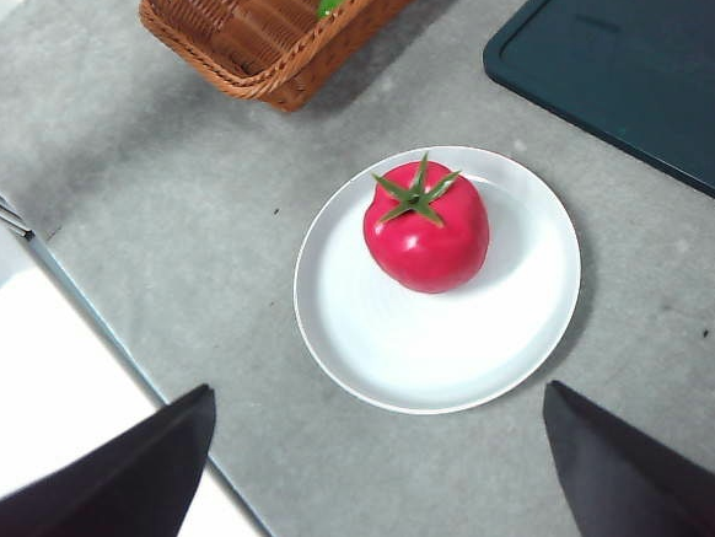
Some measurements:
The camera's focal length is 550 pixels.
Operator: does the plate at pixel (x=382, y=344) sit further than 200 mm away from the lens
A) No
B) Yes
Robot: B
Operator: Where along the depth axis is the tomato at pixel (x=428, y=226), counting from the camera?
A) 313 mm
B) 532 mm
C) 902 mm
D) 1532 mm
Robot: A
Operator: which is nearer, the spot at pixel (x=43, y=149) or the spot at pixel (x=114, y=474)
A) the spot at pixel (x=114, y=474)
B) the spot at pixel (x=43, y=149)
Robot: A
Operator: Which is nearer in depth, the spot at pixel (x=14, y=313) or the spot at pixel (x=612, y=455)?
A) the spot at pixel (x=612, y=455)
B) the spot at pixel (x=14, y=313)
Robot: A
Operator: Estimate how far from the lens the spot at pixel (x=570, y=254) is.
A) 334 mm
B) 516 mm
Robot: A
